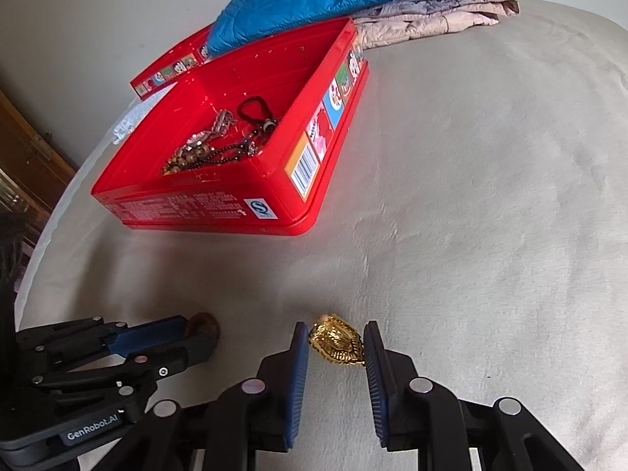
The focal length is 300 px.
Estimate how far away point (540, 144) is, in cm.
16.8
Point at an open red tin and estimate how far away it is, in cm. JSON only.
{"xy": [220, 211], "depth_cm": 18.8}
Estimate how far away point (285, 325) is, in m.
0.163
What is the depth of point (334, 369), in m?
0.143
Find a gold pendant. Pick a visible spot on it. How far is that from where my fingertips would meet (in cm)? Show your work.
Where the fingertips would meet: pixel (337, 336), depth ≈ 12.9 cm
Gold pendant: pixel (337, 340), depth ≈ 12.9 cm
Forward = object depth − fingertip depth = 12.9 − 12.9 = 0.0 cm
Right of the fingertips ≈ 0.0 cm
Down from the fingertips ≈ 0.2 cm
Distance = √(forward² + right² + down²) = √(0.0² + 0.0² + 0.2²) = 0.2 cm
